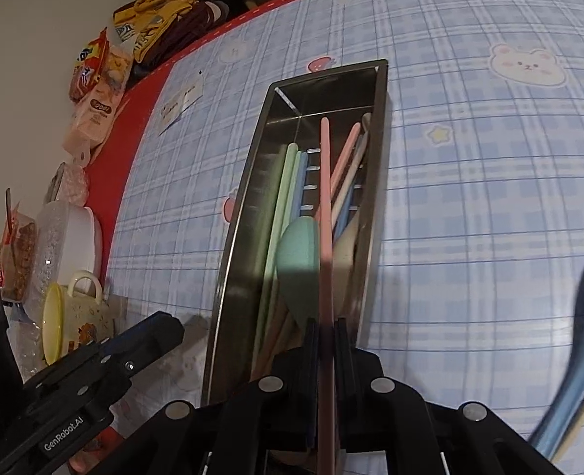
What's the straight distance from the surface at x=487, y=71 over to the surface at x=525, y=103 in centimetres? 4.2 centimetres
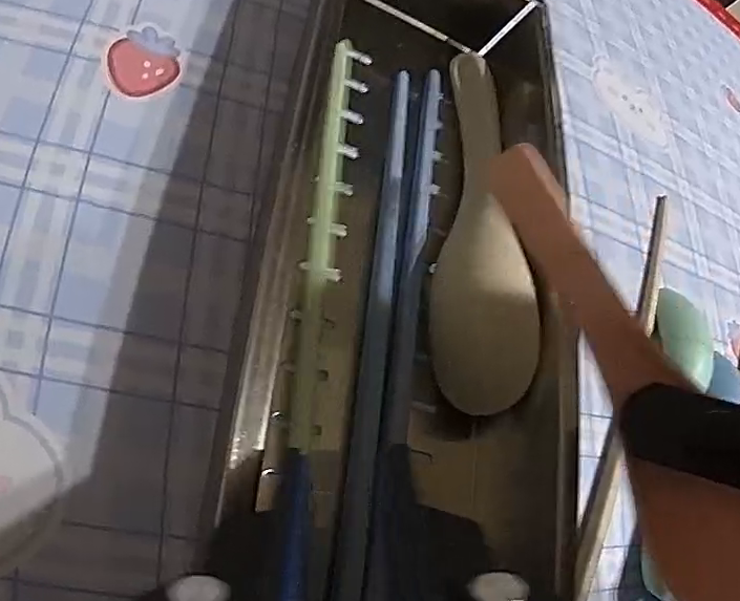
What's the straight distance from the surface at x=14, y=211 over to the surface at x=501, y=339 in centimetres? 14.0 centimetres
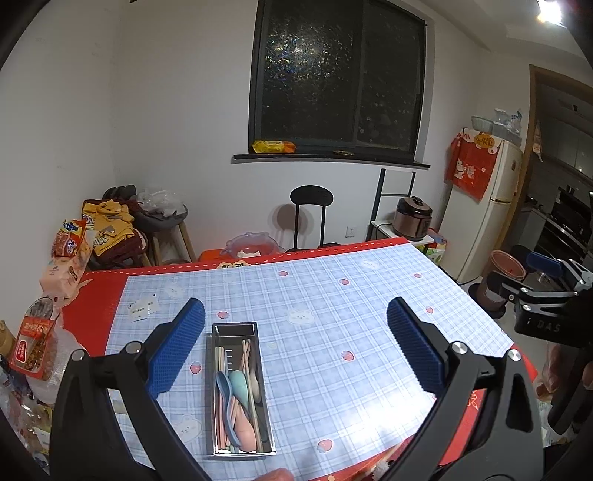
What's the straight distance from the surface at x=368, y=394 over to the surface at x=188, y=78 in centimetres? 149.2 centimetres
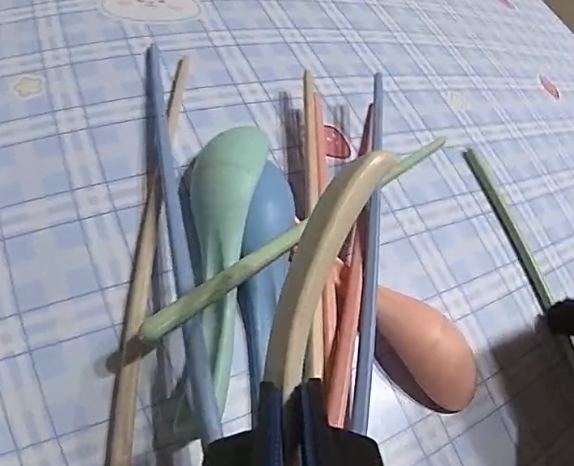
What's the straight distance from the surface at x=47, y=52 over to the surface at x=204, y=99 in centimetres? 9.7 centimetres
